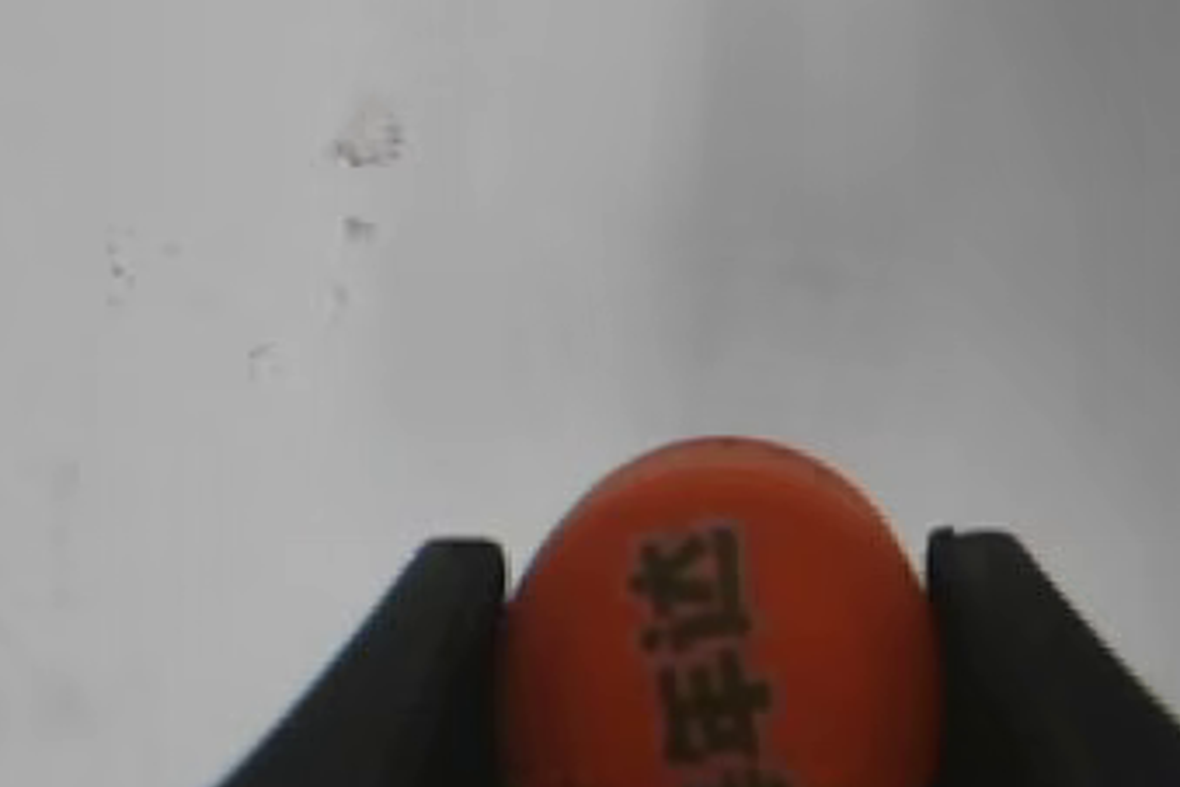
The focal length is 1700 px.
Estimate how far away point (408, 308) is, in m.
0.18
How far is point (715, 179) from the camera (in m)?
0.18
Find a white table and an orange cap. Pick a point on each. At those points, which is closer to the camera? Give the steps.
White table: pixel (144, 64), depth ≈ 18.4 cm
Orange cap: pixel (722, 680), depth ≈ 10.1 cm
Comparison: 10.1 < 18.4
Answer: orange cap
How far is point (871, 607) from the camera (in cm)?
10.5
